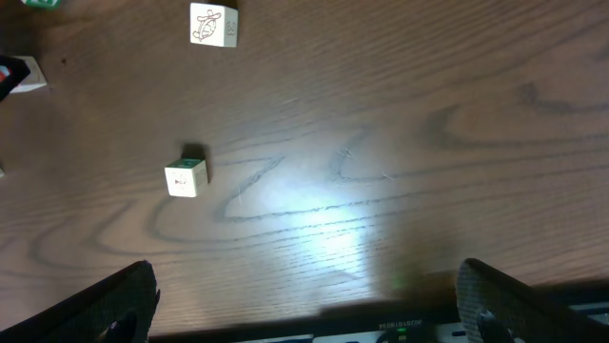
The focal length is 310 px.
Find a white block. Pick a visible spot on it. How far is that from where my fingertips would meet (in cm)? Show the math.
Where the fingertips would meet: pixel (300, 283), depth: about 9.5 cm
White block: pixel (214, 18), depth: about 24.3 cm
Forward = object depth - fingertip depth = 24.3 - 9.5 = 14.8 cm
Right of the fingertips: about -6.9 cm
Down from the fingertips: about -15.5 cm
Total distance = sqrt(forward^2 + right^2 + down^2) = sqrt(14.8^2 + (-6.9)^2 + (-15.5)^2) = 22.5 cm
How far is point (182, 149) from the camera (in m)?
0.325
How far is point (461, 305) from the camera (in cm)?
9.3
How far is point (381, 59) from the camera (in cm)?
25.7
